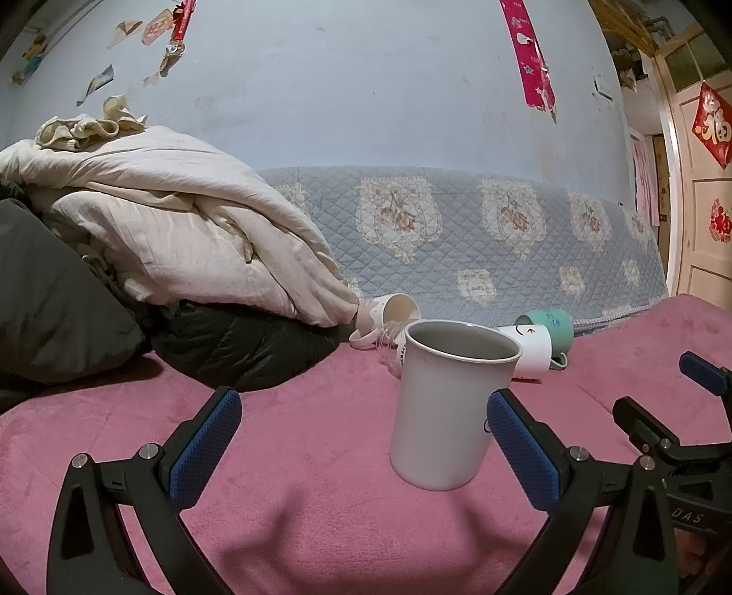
Give me the range from the camera to the spot at (305, 544).
1) 8.0 inches 2) 1.7 inches 3) 2.8 inches 4) 4.8 inches
Answer: 4
Can you tell how far the pink blanket @ (316, 486) is from the camera?
1) 12.6 inches 2) 6.7 inches 3) 3.6 inches
Answer: 2
What's the z-distance of the white mug @ (451, 406) from the camera?
1) 10.4 inches 2) 6.2 inches 3) 29.1 inches 4) 17.4 inches
Answer: 2
Report the depth value at the spot at (481, 160).
1) 26.9 inches 2) 9.6 inches 3) 16.1 inches 4) 44.9 inches
Answer: 1
Depth comparison between the spot at (132, 179) and the spot at (582, 152): which is farther?
1) the spot at (582, 152) 2) the spot at (132, 179)
Answer: 1
What distance separates the spot at (445, 60) from the camera?
1) 38.8 inches 2) 62.4 inches 3) 24.2 inches 4) 100.3 inches
Answer: 3
Depth reading at the spot at (522, 225)?
1) 50.9 inches 2) 24.6 inches
Answer: 2
Is the spot at (555, 314) less than 10 inches from the camera?
1) No 2) Yes
Answer: 1
